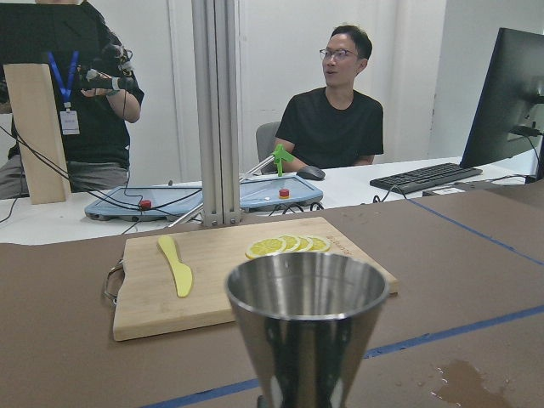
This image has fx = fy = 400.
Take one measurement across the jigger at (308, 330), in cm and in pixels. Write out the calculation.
True span ~ 3.6 cm
Opposite edges: (240, 330), (372, 330)
Apparent span = 372 - 240 = 132 px
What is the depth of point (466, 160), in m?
0.948
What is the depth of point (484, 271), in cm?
54.0
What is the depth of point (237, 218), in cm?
69.6
